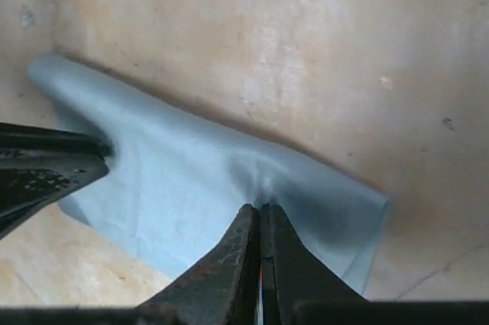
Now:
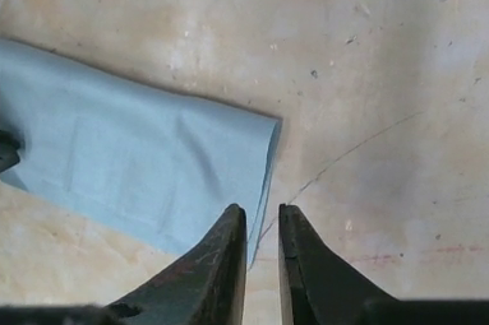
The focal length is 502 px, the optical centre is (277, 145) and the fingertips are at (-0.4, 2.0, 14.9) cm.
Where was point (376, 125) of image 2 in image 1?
out of view
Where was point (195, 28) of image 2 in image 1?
[276, 49]
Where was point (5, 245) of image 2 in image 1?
[75, 280]
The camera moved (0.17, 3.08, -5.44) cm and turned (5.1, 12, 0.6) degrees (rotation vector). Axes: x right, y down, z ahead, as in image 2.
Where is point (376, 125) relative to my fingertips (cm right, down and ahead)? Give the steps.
Same point in image 1: out of view, so can't triangulate
Depth ~ 17.5 cm
Right of the camera = (x - centre x) * depth / focal length = (376 - 277) * 17.5 / 502 = 3.5 cm
Down from the camera = (y - centre y) * depth / focal length = (125 - 145) * 17.5 / 502 = -0.7 cm
Offset = (right, down, depth) - fingertips = (3.5, -0.7, 17.5) - (-0.4, 2.0, 14.9) = (3.9, -2.7, 2.6) cm
Between the fingers? no
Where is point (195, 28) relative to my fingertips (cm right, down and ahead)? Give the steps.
Same point in image 1: (276, 49)
Lens distortion: small
Without the rotation = (276, 49) rotated by (-5.1, -12, -0.6) degrees = (169, 94)
Parallax in y = 94 - 28 = 66 px
Pixels from centre = 94 - 145 = -51 px
Depth = (focal length * move down - pixels from centre * move ahead) / parallax = (502 * 3.08 - (-51) * (-5.44)) / 66 = (1546.16 - 277.44) / 66 = 1268.72 / 66 = 19.2 cm
Right of the camera = (x - centre x) * depth / focal length = (195 - 277) * 19.2 / 502 = -3.1 cm
Down from the camera = (y - centre y) * depth / focal length = (28 - 145) * 19.2 / 502 = -4.5 cm
Offset = (right, down, depth) - fingertips = (-3.1, -4.5, 19.2) - (-0.4, 2.0, 14.9) = (-2.7, -6.5, 4.3) cm
Between the fingers? no
